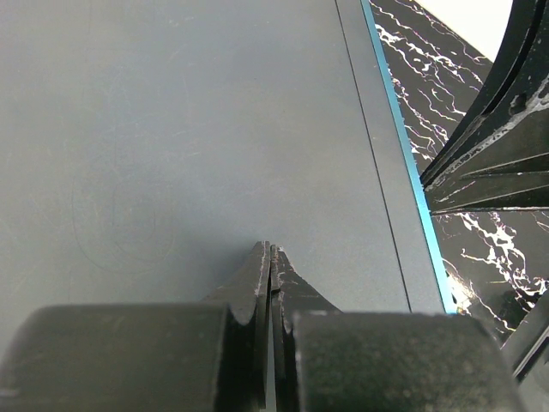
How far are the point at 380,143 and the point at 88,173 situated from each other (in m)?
0.151

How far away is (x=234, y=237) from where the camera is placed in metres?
0.159

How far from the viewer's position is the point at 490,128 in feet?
0.509

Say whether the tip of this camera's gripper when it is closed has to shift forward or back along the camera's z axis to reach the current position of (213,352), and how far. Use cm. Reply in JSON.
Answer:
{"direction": "back", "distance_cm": 11.7}

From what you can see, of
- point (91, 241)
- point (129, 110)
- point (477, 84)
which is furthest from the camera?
point (477, 84)

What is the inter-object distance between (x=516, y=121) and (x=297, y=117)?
101 mm

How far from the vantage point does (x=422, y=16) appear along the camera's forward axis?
59.9cm

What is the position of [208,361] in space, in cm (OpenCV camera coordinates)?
(-0.6, 1.4, 3.2)

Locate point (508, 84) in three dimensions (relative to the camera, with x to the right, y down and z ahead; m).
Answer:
(0.108, -0.058, 0.154)

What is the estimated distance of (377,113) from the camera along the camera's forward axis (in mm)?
181

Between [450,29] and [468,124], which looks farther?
[450,29]

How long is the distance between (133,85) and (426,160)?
466 millimetres

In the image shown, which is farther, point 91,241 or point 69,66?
point 69,66

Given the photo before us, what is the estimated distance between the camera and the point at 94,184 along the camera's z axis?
0.547ft

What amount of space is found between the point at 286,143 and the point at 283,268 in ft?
0.274

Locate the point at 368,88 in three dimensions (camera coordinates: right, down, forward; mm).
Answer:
(52, -67, 186)

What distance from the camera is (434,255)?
0.515 ft

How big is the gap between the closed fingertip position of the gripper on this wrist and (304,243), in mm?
18

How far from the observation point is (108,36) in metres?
0.197

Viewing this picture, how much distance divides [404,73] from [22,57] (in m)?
0.543

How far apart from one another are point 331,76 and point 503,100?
0.280 feet

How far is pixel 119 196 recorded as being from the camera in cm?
16.5

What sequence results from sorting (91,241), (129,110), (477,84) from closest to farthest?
(91,241) → (129,110) → (477,84)

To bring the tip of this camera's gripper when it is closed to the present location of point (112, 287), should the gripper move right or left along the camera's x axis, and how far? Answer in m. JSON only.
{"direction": "left", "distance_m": 0.072}

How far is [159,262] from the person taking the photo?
0.154 metres

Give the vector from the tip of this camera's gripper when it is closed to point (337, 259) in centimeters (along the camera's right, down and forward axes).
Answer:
(3.1, 0.4, 0.6)
